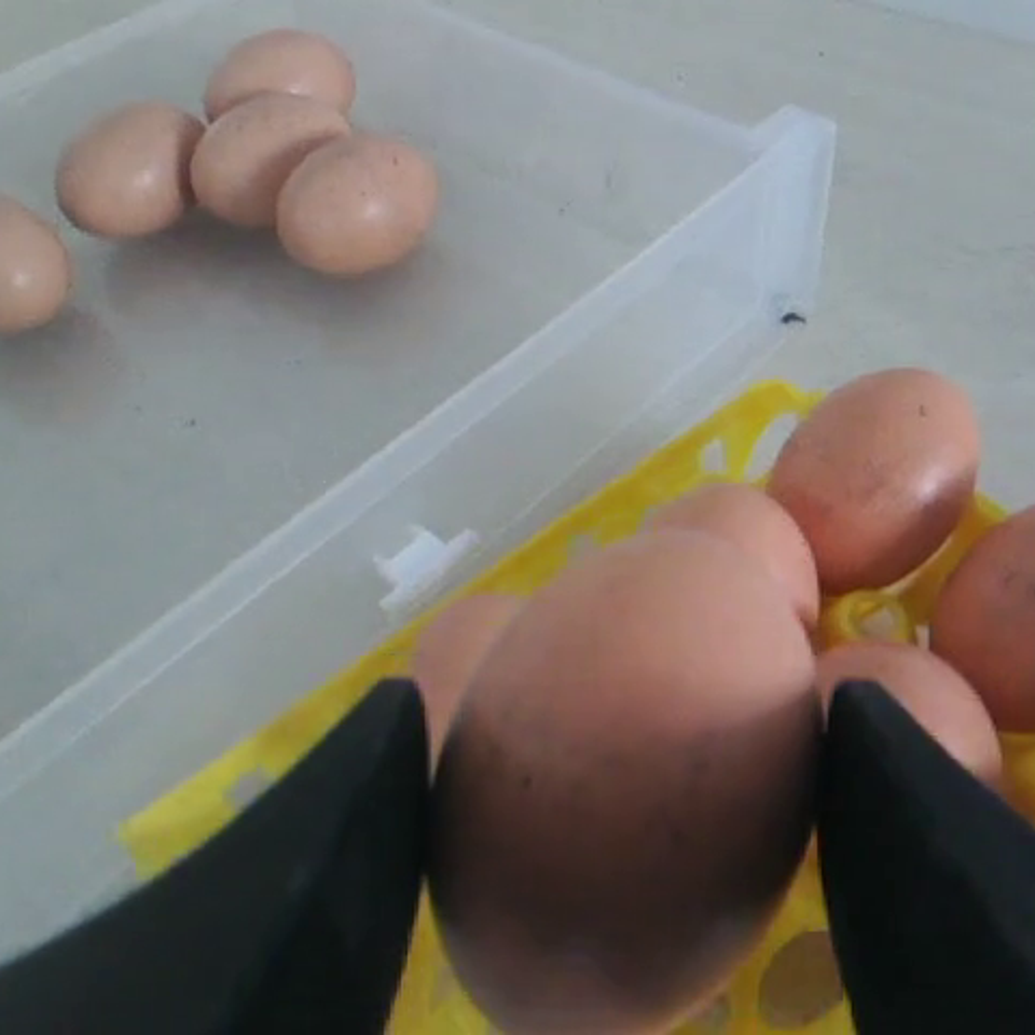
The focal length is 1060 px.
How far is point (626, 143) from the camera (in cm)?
35.0
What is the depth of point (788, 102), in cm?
44.7
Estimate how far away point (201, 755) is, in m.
0.235
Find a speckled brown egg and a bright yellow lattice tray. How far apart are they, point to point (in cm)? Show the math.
Speckled brown egg: pixel (356, 205), depth ≈ 33.2 cm
Bright yellow lattice tray: pixel (788, 990), depth ≈ 17.4 cm
Offset across the image ≈ 20.0 cm
Depth offset = 33.2 - 17.4 = 15.8 cm
Distance = sqrt(offset across the image^2 + depth offset^2) = sqrt(20.0^2 + 15.8^2) = 25.5 cm
